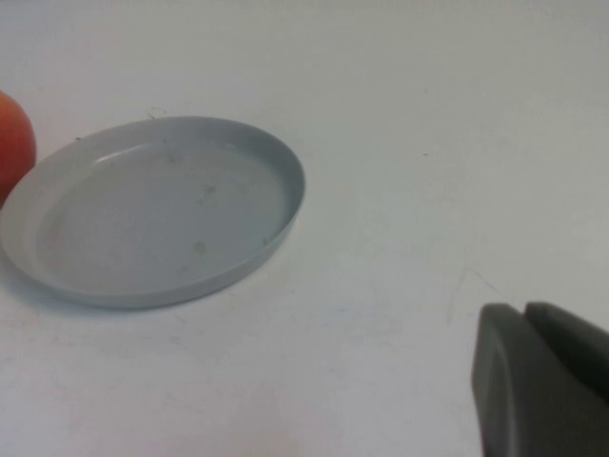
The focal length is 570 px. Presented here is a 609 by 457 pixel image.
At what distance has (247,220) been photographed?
14.19 inches

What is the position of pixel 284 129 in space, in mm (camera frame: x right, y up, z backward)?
(-10, 83, -448)

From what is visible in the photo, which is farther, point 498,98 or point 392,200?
point 498,98

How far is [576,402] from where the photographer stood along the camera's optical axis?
2.97 inches

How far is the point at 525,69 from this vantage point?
523mm

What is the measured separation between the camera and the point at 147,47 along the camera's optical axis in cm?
56.0

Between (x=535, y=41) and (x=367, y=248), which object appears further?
(x=535, y=41)

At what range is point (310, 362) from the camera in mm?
282

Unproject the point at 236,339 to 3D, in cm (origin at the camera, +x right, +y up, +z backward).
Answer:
(-3.1, -5.3, -29.3)

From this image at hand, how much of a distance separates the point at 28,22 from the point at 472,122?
0.471 metres

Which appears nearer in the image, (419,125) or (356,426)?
(356,426)

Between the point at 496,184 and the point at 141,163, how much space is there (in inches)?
9.72

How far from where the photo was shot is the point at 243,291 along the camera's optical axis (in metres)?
0.317

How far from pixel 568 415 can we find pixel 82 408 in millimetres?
240

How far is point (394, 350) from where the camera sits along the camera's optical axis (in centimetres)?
28.7

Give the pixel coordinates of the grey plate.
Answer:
(153, 214)

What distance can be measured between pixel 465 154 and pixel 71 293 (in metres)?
0.283

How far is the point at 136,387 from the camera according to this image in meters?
0.272
